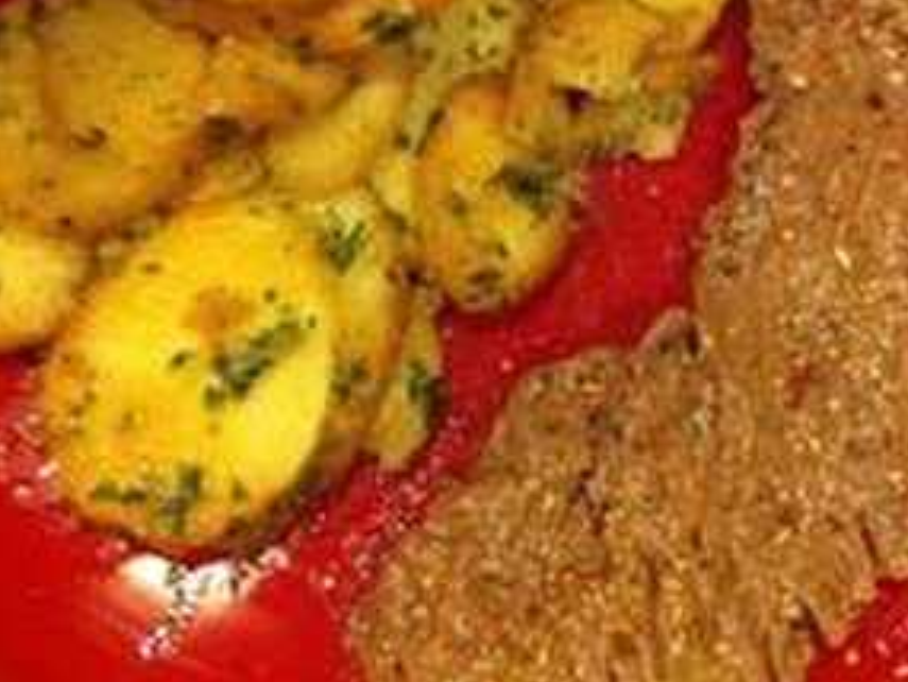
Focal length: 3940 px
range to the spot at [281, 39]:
29 inches
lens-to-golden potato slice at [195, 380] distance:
28 inches
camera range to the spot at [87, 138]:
29 inches
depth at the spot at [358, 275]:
29 inches
